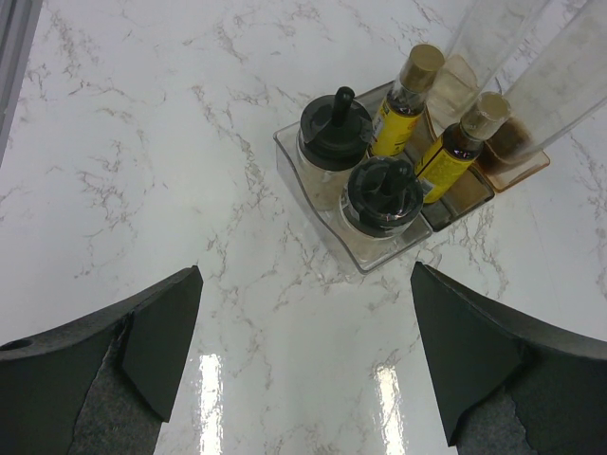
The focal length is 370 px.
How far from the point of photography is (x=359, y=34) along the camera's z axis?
498 millimetres

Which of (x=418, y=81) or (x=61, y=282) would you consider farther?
(x=61, y=282)

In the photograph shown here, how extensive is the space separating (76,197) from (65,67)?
171mm

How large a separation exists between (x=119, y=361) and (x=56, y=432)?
0.021 metres

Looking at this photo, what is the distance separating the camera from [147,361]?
0.336ft

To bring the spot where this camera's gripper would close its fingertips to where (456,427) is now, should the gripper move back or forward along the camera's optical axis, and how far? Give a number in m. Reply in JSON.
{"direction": "back", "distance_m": 0.045}

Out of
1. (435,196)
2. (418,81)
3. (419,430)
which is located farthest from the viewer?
(435,196)

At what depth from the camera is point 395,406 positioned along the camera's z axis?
1.130 feet

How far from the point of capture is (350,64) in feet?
1.568

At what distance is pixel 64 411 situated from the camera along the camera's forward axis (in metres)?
0.070

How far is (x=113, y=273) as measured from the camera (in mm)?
357

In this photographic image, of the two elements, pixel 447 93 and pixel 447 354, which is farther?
pixel 447 93

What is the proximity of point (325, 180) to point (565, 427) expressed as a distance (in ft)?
0.922

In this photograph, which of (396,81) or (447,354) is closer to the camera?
(447,354)

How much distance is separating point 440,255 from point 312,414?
0.208 metres

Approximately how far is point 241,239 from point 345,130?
0.515ft

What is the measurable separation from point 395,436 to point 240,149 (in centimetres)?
33.0

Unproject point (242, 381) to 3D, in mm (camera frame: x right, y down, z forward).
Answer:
(-61, 139, 337)

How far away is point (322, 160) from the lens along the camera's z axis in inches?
12.11

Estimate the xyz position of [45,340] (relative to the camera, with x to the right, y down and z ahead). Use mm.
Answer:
(-57, 24, 79)

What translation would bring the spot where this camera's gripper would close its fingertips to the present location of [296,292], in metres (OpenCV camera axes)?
(-0.011, 0.045, 0.221)

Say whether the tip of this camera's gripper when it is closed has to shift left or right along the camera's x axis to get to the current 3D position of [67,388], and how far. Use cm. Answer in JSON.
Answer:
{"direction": "left", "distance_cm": 4.5}

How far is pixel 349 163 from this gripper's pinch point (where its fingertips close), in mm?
182

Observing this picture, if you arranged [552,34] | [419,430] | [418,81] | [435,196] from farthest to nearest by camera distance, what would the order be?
[552,34] → [435,196] → [419,430] → [418,81]

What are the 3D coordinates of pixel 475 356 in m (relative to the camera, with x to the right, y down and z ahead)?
(0.041, 0.032, 0.091)

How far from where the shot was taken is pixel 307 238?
0.391 m

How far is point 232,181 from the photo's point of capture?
15.90 inches
